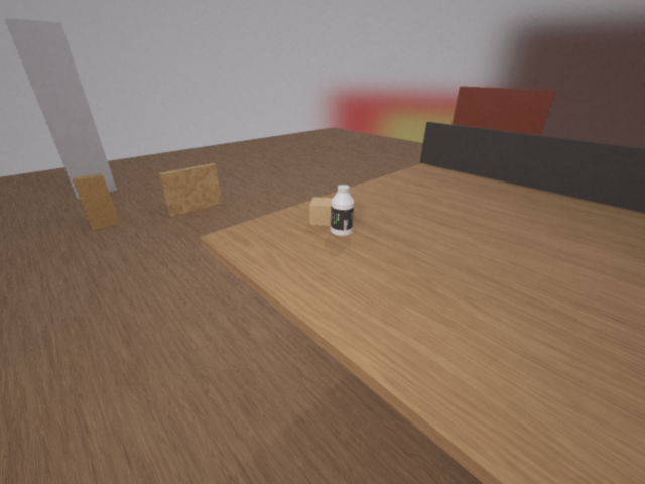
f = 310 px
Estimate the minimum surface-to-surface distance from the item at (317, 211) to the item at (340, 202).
About 1.1 centimeters.

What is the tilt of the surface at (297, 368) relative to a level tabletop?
About 0°.

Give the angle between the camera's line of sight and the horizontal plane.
About 29°.

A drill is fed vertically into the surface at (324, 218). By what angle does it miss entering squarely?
About 90°.

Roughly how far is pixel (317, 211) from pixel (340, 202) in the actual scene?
About 9.6 centimeters.

